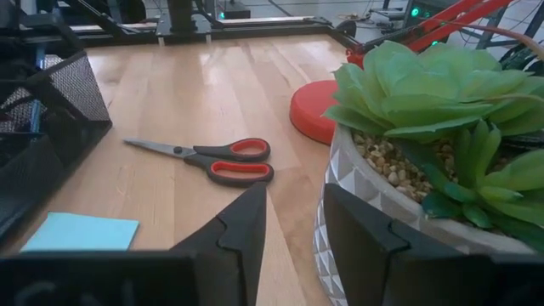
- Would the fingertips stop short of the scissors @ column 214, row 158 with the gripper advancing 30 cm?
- No.
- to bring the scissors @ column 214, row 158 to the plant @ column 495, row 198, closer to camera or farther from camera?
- Closer.
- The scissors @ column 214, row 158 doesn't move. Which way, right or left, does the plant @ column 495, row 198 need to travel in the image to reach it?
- Left.
